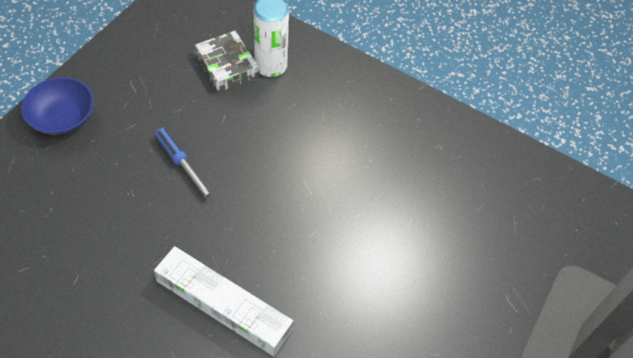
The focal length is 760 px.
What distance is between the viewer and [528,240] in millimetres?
1107

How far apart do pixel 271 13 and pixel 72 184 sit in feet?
1.275

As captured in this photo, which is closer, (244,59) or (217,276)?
(217,276)

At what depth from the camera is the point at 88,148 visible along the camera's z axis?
3.790 feet

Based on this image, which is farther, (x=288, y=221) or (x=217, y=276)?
(x=288, y=221)

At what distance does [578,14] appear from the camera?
90.74 inches

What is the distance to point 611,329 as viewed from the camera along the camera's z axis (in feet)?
2.954

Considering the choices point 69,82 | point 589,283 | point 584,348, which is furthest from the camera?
point 69,82

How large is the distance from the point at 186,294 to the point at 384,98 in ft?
1.513

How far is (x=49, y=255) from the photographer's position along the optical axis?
1.055 metres

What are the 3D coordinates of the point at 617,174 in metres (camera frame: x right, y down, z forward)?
(0.788, -0.013, 1.990)

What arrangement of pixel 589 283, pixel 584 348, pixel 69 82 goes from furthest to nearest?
pixel 69 82 > pixel 589 283 > pixel 584 348

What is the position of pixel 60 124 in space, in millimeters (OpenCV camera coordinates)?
(-395, -85, 1172)

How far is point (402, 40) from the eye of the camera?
2.209m

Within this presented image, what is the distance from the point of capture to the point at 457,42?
2215mm

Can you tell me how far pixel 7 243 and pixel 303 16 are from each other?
53.91 inches

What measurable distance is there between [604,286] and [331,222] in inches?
15.43

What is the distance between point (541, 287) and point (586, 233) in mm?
121

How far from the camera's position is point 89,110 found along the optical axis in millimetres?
1171

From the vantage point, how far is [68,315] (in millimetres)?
1009

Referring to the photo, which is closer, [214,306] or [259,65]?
[214,306]

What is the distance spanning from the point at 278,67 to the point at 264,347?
46.8 centimetres

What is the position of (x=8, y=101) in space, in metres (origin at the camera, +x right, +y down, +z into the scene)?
(-0.817, -0.207, 2.017)
